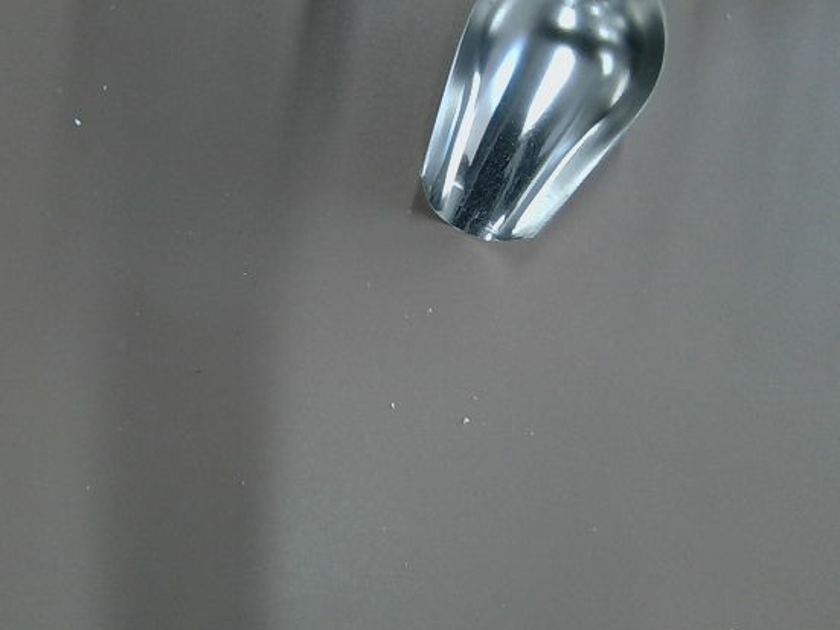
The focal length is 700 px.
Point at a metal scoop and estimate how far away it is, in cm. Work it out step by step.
Pixel: (541, 96)
Opposite edges: (461, 39), (645, 104)
Size in pixels = √((645 − 461)² + (104 − 39)²) = 195 px
Physical size ≈ 9.6 cm
Depth = focal length × physical size / size in pixels = 700 × 9.6 / 195 = 34.5 cm
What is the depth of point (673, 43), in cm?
38.0
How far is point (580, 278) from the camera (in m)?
0.382
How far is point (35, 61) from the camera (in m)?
0.373
